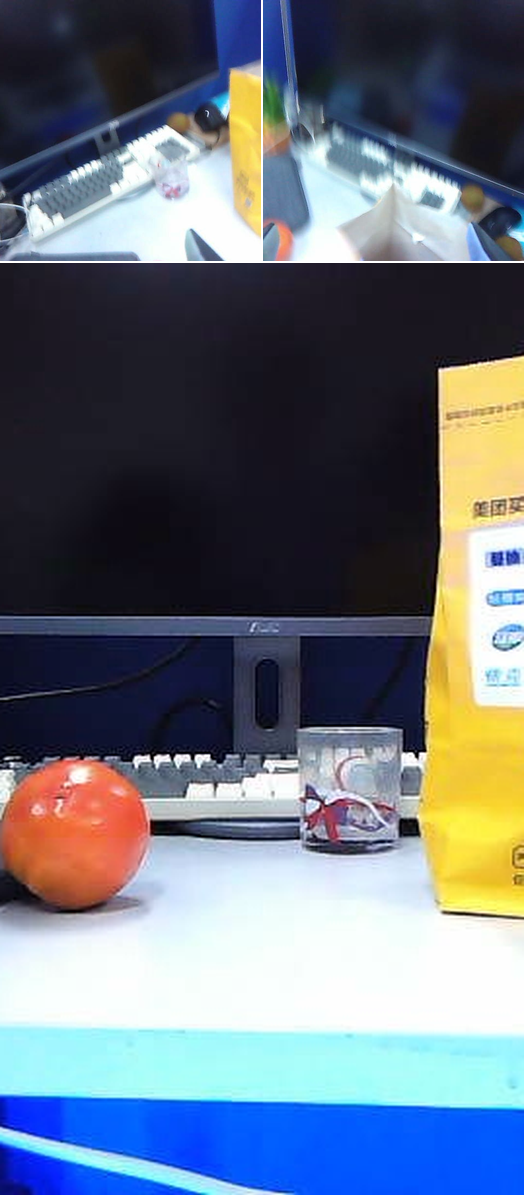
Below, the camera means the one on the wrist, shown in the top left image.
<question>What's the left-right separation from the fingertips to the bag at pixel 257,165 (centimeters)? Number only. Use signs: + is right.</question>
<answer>21.1</answer>
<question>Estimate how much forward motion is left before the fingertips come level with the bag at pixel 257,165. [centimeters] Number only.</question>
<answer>22.5</answer>
